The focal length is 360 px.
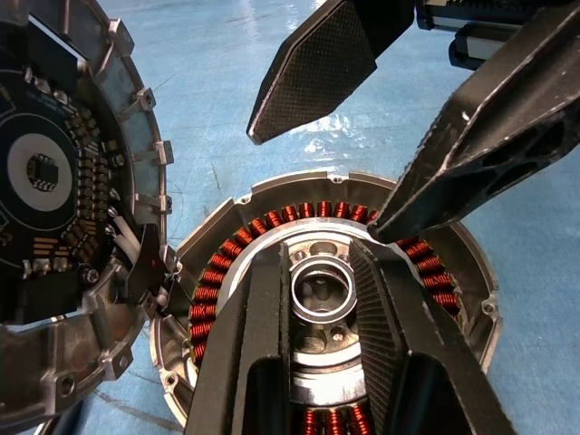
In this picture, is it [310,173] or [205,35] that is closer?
[310,173]

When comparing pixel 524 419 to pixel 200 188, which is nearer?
pixel 524 419

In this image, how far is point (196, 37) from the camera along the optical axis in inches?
14.13

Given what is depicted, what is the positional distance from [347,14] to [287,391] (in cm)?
10.0

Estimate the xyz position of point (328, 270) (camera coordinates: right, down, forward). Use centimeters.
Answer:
(1.1, 1.4, 10.1)

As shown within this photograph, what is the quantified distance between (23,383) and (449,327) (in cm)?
7.7

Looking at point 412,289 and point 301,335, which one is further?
point 301,335

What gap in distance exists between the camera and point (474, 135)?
0.063 m

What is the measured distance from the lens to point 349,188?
127mm

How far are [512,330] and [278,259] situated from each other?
0.087 m

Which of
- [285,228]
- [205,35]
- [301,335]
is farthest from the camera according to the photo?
[205,35]

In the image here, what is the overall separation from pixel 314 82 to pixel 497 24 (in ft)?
0.166

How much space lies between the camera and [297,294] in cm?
10.5

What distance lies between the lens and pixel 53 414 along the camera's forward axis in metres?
0.068

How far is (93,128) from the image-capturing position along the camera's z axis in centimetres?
8.8

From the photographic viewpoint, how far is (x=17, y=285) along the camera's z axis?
0.216ft

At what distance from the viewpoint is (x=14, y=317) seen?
0.065 metres

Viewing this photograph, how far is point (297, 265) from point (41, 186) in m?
0.064

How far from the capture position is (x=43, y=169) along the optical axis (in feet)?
0.238

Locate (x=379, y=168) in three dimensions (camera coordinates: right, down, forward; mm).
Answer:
(46, -28, 186)

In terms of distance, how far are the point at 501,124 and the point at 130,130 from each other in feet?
0.293

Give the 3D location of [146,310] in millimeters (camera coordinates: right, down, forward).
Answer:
(-39, 24, 96)

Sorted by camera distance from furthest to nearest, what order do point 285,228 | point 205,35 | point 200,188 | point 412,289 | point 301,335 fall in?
point 205,35, point 200,188, point 285,228, point 301,335, point 412,289
